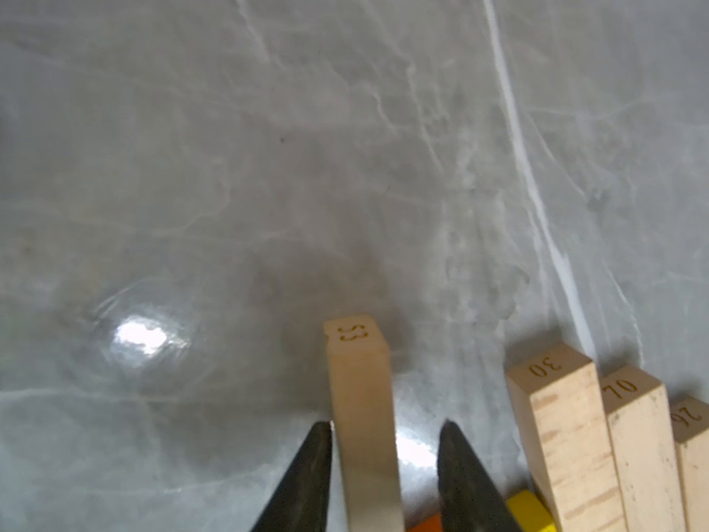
Depth estimate for the point at x=349, y=268, please. 4.1 in
I want to know how far the plain plank at x=358, y=382 is from the camera. 3.4 in
Tell me the distance between the point at x=576, y=84 and the plain plank at x=358, y=382. 4.3 in
Give me the range from the camera to the point at x=252, y=478. 4.4 in
Distance, the point at x=307, y=293 to the point at x=349, y=268? 0.5 in
Estimate the distance between the camera and the point at x=576, y=84. 4.1 in
Give me the depth of the point at x=135, y=519. 4.3 in
Tell me the distance from the viewpoint to the point at x=500, y=199. 4.2 in
